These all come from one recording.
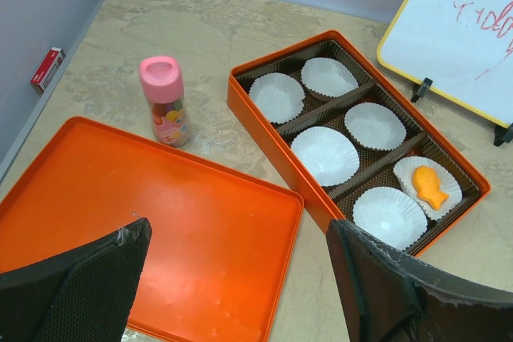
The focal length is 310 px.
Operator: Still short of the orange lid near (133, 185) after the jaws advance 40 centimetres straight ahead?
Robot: No
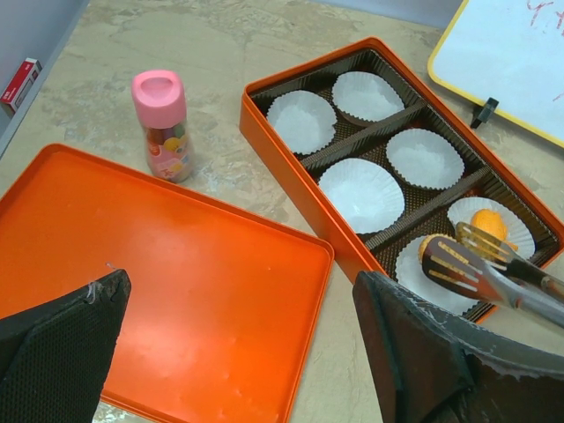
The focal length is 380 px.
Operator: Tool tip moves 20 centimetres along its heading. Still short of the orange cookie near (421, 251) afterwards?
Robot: No
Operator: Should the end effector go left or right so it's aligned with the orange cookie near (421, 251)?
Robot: right
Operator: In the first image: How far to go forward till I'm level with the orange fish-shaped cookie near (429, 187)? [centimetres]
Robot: 18.2
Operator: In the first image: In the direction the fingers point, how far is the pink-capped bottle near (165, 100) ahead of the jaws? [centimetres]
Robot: 19.2
